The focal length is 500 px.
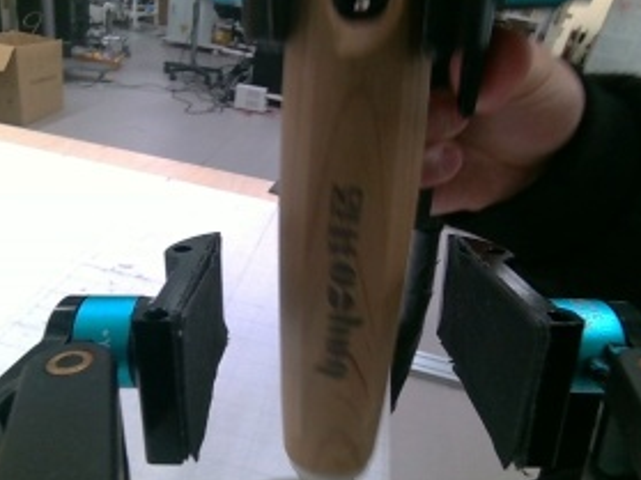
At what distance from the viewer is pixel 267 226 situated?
489mm

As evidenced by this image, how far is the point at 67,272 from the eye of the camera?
1.183 feet

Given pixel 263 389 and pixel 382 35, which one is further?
pixel 263 389

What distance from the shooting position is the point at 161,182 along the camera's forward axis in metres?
0.533

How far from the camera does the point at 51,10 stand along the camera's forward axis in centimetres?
308.1

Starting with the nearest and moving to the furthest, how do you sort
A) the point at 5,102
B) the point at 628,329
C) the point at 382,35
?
the point at 628,329
the point at 382,35
the point at 5,102

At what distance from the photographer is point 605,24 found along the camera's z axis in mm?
3674

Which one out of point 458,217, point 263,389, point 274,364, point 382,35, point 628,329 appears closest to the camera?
point 628,329

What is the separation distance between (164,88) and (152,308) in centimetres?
361.1

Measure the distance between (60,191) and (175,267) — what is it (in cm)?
44.3

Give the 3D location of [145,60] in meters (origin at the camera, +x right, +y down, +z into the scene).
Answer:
(-1.398, -1.430, 3.908)

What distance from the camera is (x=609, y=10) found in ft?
11.942

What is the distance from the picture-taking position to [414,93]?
4.15 inches

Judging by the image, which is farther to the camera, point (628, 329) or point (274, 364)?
point (274, 364)

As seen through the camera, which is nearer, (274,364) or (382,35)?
(382,35)

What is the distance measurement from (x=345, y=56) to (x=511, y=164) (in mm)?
138

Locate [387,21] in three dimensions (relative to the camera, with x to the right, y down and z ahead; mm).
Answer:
(13, -42, 98)

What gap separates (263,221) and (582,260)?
0.318m

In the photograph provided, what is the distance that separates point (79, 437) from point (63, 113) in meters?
2.932

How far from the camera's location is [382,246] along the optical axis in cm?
11.3

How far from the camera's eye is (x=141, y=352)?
7.5 centimetres

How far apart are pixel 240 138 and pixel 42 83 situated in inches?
40.41

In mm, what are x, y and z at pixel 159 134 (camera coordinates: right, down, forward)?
(-840, -550, 2552)
